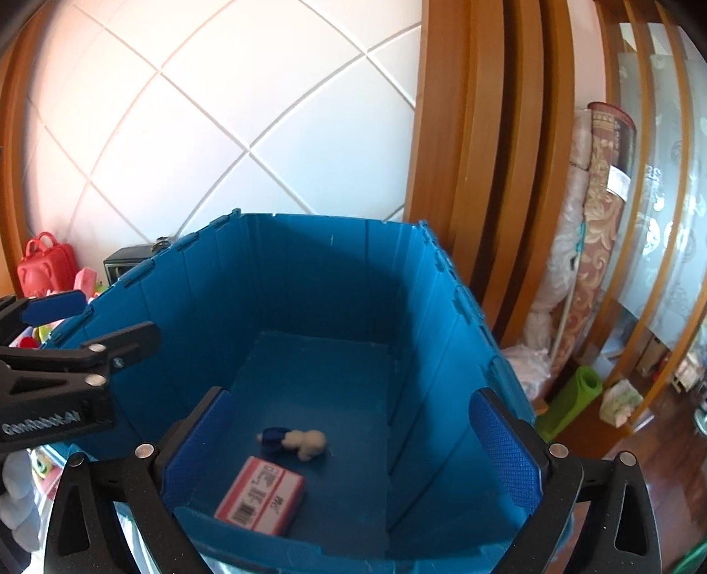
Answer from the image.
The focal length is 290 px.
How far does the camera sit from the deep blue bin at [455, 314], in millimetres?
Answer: approximately 273 mm
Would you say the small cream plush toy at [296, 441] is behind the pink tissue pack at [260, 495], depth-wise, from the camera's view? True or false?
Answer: true
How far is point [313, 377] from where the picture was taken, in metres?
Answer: approximately 0.560 m
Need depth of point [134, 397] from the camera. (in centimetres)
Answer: approximately 25.0 cm
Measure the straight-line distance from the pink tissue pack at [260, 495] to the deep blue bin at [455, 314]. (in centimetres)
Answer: approximately 32.6 cm
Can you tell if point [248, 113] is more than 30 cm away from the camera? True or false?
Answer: true
